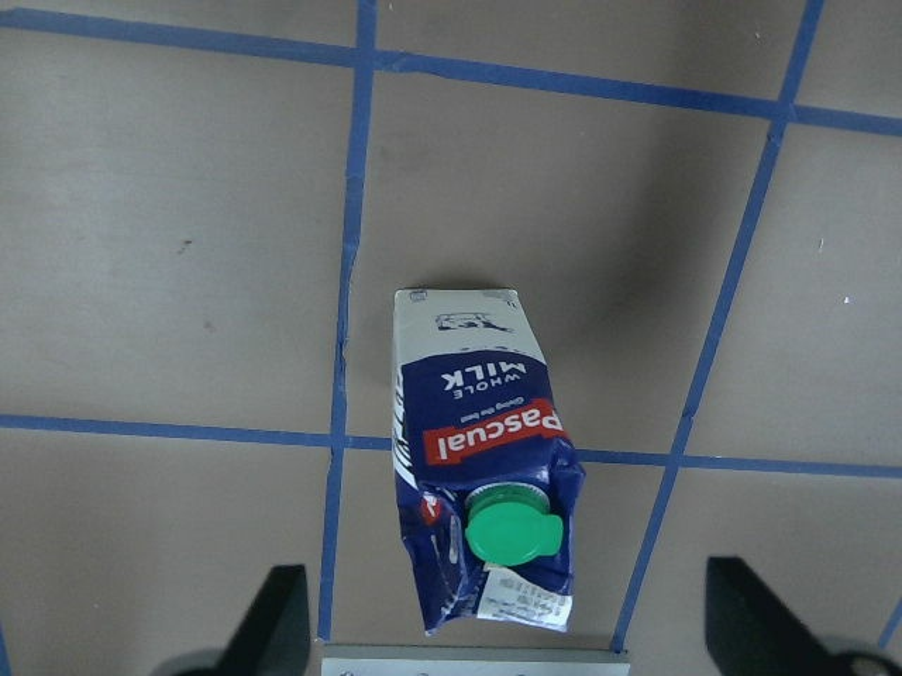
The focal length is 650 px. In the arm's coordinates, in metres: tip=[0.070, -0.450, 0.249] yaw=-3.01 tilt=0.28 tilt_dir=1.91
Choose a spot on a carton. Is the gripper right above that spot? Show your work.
Carton: at (482, 451)
Spot straight below the gripper: (460, 347)
Error right in the picture ≈ 0.004 m
Error up in the picture ≈ -0.017 m
Picture right, in the arm's axes = (cos(yaw), sin(yaw)) = (cos(-3.01), sin(-3.01)) = (-0.991, -0.131)
Picture up, in the arm's axes = (-sin(yaw), cos(yaw)) = (0.131, -0.991)
Move = error right · picture right + error up · picture up = 0.004 · (-0.991, -0.131) + (-0.017) · (0.131, -0.991) = (-0.006, 0.016) m
New position = tip + move = (0.070, -0.450) + (-0.006, 0.016) = (0.064, -0.434) m
Length of the move = √((-0.006)² + 0.016²) = 0.017 m
Lined up (within 0.02 m)? 0.017 < 0.02, so yes
